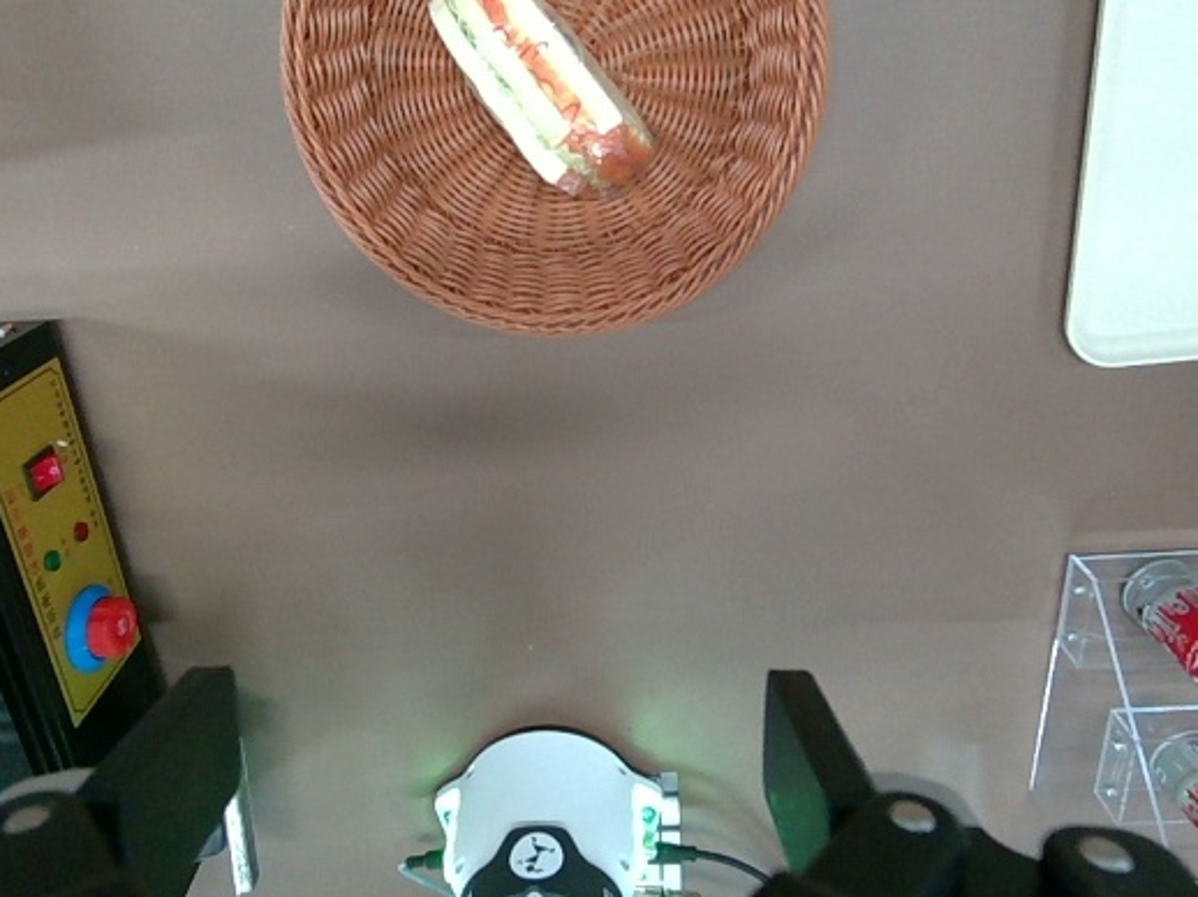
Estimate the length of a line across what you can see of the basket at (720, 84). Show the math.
Actual span ≈ 29.1 cm
Edge pixels: (283, 80), (824, 80)
Span in the image = 824 − 283 = 541 px
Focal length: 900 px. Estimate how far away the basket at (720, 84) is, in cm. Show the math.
Distance from the camera = focal length × actual span ÷ span in the image = 900 × 29.1 ÷ 541 = 48.4 cm
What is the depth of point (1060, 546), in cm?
64.9
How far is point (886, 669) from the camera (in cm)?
69.5
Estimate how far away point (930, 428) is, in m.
0.615
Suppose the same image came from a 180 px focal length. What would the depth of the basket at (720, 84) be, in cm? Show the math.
Distance from the camera = focal length × actual span ÷ span in the image = 180 × 29.1 ÷ 541 = 9.7 cm
